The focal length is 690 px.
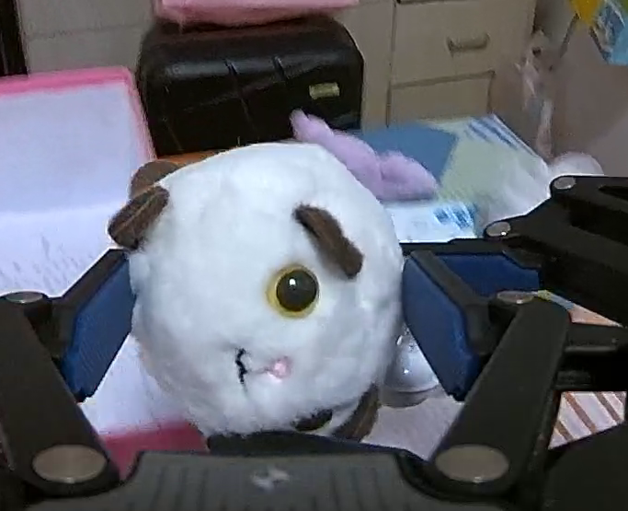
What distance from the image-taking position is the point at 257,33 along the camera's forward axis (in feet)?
3.391

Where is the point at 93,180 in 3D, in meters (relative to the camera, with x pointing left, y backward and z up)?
(0.156, -0.469, 0.050)

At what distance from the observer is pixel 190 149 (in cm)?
104.1

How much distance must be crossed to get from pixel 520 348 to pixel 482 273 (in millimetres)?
109

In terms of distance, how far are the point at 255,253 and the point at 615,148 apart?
121.8 centimetres

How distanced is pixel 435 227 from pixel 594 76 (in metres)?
0.950

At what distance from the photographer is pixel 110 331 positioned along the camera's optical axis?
129 millimetres

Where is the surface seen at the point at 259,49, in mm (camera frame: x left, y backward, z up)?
(82, -1006, 311)

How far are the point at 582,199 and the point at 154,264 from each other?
13.3cm

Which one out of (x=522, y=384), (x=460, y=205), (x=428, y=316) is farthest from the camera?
(x=460, y=205)

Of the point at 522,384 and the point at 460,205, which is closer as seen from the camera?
the point at 522,384

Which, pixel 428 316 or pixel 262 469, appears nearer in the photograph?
pixel 262 469

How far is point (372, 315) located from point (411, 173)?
0.330 m

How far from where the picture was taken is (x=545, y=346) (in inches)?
3.60

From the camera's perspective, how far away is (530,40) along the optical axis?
4.535 feet

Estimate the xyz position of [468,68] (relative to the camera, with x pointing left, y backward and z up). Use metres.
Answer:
(-0.331, -1.391, 0.385)

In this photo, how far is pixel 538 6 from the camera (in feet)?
4.398

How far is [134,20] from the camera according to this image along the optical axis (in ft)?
3.601

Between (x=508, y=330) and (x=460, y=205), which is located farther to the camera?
(x=460, y=205)

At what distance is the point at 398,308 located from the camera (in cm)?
15.2

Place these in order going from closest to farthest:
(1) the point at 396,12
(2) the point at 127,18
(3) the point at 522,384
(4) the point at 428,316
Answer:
(3) the point at 522,384 → (4) the point at 428,316 → (2) the point at 127,18 → (1) the point at 396,12

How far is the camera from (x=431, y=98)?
1412 mm

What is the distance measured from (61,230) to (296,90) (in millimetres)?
628
